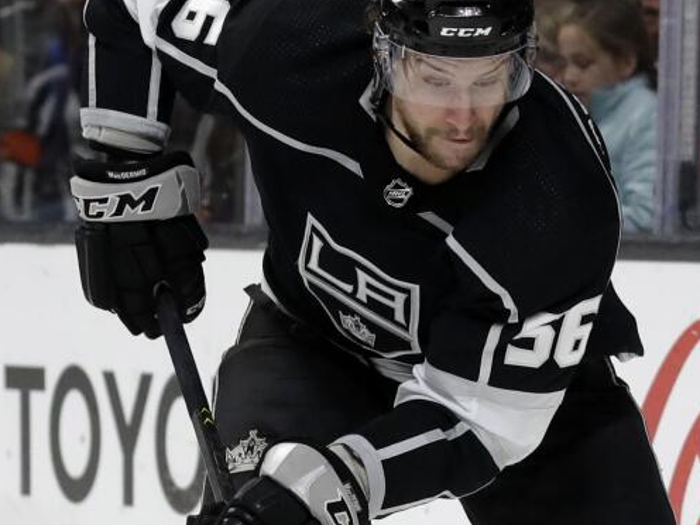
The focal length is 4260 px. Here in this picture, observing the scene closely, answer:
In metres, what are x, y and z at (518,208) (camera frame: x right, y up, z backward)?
(0.19, 0.06, -4.90)

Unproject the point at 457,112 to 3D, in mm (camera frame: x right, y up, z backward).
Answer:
(121, 169, -4796)

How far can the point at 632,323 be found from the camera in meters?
5.49

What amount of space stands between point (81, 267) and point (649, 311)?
57.9 inches

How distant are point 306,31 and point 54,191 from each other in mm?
3685

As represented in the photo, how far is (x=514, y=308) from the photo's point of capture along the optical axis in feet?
16.0

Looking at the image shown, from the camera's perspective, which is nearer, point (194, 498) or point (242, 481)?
point (242, 481)

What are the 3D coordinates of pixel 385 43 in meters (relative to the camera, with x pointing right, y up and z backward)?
(0.04, 0.25, -4.86)

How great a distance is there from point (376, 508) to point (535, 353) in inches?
12.2

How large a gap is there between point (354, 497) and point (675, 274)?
8.11 ft

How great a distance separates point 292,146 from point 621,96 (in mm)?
2306

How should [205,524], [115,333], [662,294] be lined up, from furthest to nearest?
1. [115,333]
2. [662,294]
3. [205,524]

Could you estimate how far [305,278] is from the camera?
5470mm

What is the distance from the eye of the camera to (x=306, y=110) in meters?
5.26

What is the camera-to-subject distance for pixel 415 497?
4.81 metres

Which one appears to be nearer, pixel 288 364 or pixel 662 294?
pixel 288 364

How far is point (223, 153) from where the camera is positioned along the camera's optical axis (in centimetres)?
847

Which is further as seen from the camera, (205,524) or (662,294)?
(662,294)

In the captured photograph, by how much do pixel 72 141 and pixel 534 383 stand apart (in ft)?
13.7

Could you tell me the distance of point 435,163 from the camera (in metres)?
4.94

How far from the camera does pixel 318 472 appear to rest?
15.2 feet

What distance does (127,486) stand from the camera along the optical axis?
8.52 meters

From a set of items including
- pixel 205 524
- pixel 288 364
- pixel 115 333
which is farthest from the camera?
pixel 115 333
